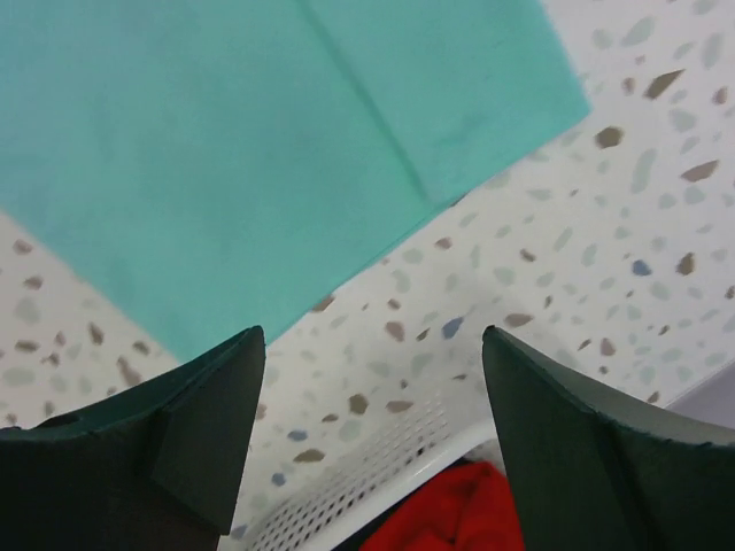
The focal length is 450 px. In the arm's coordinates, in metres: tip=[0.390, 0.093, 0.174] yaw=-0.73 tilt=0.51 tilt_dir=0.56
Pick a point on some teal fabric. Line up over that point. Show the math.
Teal fabric: at (218, 157)
Spot straight below the gripper: (335, 216)
Error right in the picture ≈ -0.071 m
Error up in the picture ≈ 0.039 m
Picture right, in the arm's axes = (cos(yaw), sin(yaw)) = (cos(-0.73), sin(-0.73)) = (0.745, -0.667)
Picture up, in the arm's axes = (-sin(yaw), cos(yaw)) = (0.667, 0.745)
Move = error right × picture right + error up × picture up = -0.071 × (0.745, -0.667) + 0.039 × (0.667, 0.745) = (-0.027, 0.076) m
Goal = tip + move = (0.390, 0.093) + (-0.027, 0.076) = (0.363, 0.169) m
Length of the move = √((-0.027)² + 0.076²) = 0.081 m
Lined up to begin with (within 0.02 m)? 0.081 ≥ 0.02, so no
